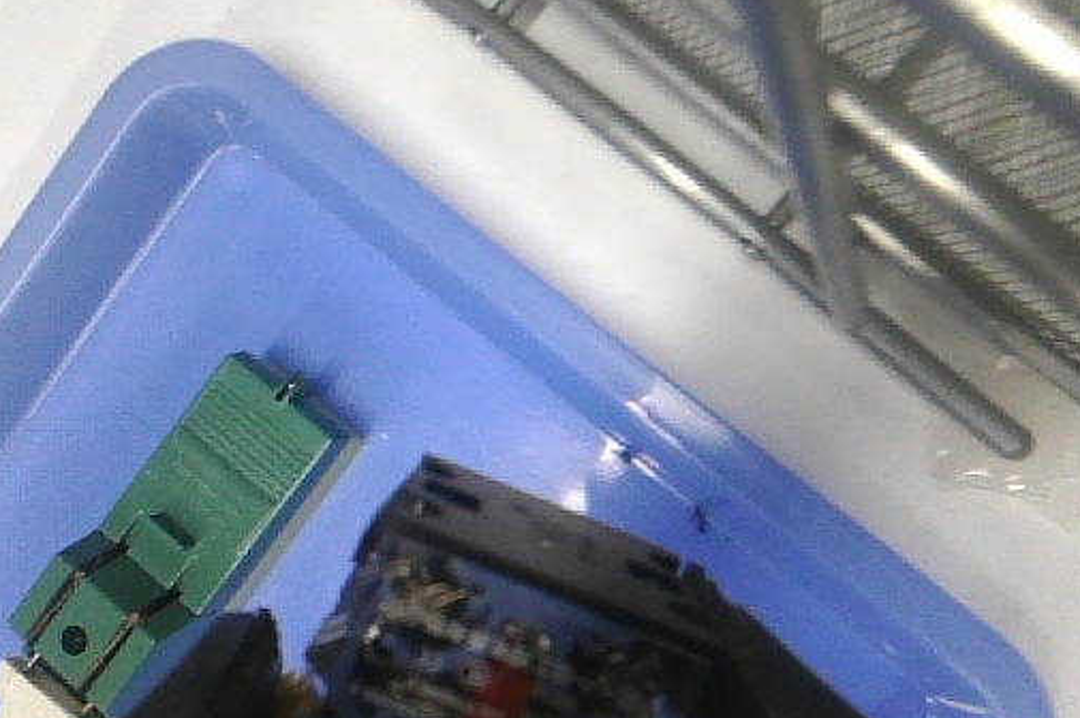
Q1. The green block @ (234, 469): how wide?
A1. 4.2 centimetres

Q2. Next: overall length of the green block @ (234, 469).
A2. 10.6 centimetres

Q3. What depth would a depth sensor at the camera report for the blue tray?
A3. 34.0 centimetres

